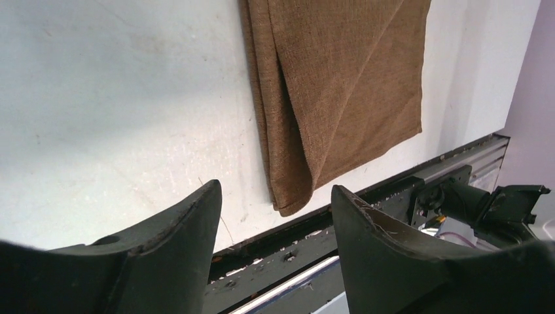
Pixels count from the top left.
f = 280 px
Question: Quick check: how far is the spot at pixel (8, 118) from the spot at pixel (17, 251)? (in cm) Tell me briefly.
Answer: The distance is about 15 cm.

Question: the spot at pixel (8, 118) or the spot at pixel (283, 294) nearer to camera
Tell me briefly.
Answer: That's the spot at pixel (8, 118).

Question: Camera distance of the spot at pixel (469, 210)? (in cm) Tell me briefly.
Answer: Maybe 44 cm.

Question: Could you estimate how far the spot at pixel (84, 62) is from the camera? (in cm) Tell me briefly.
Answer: That's 15 cm.

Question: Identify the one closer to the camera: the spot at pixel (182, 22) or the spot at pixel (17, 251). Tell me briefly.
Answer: It looks like the spot at pixel (17, 251) is nearer.

